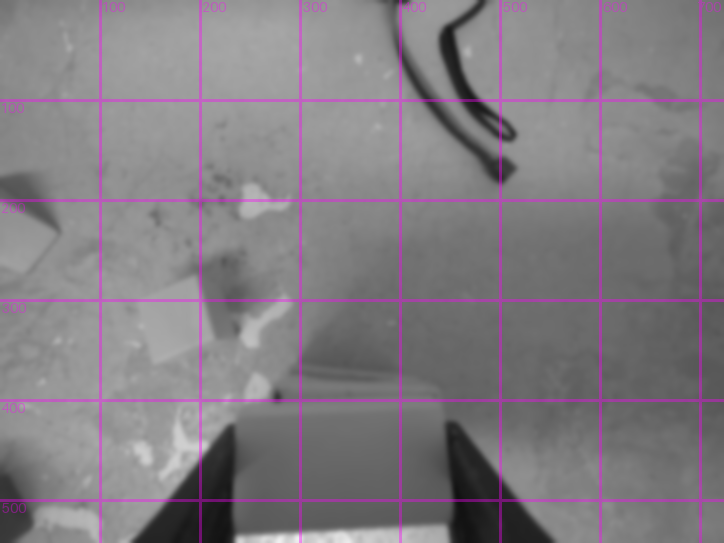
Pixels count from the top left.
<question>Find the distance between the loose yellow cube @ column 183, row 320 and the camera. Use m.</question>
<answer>0.131</answer>
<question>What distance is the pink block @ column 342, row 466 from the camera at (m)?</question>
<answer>0.084</answer>
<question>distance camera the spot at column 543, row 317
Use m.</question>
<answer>0.176</answer>
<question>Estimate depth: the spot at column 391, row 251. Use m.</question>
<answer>0.176</answer>
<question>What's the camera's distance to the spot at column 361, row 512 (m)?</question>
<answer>0.083</answer>
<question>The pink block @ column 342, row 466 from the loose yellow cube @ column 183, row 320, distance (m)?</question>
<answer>0.093</answer>
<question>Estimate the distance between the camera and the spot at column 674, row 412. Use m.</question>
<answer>0.172</answer>
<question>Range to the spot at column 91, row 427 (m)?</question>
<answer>0.146</answer>
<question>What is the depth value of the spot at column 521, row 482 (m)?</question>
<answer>0.159</answer>
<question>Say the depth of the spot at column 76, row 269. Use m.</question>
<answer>0.160</answer>
